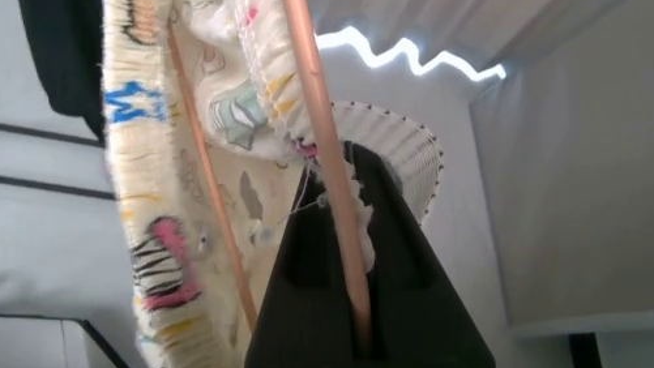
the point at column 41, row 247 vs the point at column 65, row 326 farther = point at column 41, row 247
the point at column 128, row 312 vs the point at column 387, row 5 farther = point at column 387, row 5
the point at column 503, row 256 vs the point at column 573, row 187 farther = point at column 503, row 256
